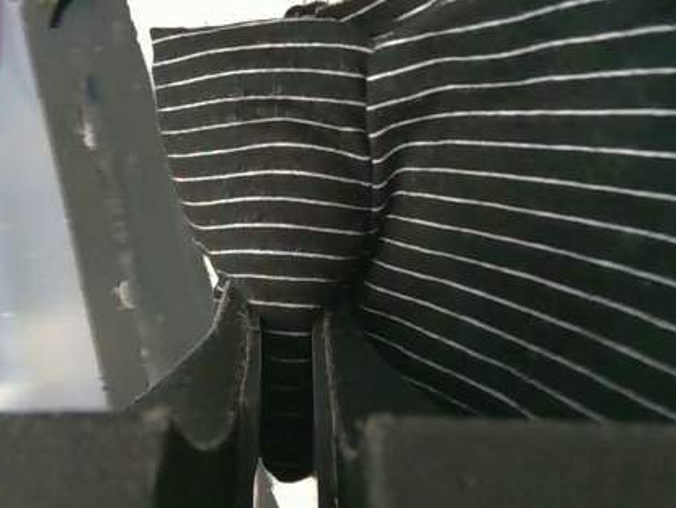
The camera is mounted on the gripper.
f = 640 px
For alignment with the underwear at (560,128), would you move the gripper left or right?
Right

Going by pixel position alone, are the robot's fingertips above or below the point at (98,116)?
Below

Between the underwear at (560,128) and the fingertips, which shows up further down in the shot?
The fingertips

